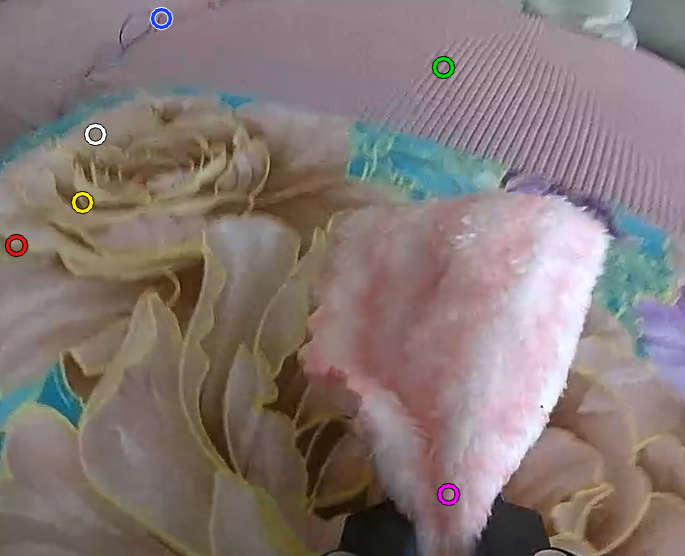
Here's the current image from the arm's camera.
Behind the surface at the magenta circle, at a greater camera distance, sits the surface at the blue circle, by 460 millimeters.
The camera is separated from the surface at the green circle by 396 millimeters.
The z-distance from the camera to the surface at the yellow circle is 235 millimeters.
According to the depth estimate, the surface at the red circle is 210 millimeters from the camera.
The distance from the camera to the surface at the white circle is 290 millimeters.
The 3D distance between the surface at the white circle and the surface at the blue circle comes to 359 millimeters.
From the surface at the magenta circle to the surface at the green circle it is 381 millimeters.
